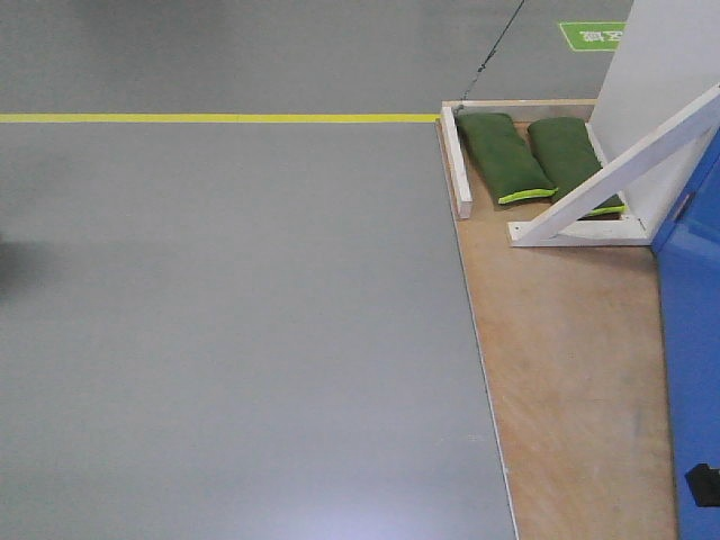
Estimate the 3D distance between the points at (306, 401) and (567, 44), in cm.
207.4
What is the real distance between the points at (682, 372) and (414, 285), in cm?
70.9
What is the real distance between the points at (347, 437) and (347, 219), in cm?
74.0
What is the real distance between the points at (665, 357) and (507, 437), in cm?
46.4
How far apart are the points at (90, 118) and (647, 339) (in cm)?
213.5
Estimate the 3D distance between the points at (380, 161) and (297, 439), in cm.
108.0
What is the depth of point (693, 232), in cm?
139.0
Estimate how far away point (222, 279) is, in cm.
165.8
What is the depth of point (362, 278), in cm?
164.4
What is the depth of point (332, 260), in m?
1.706
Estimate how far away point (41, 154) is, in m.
2.059
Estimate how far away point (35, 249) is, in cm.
175.3
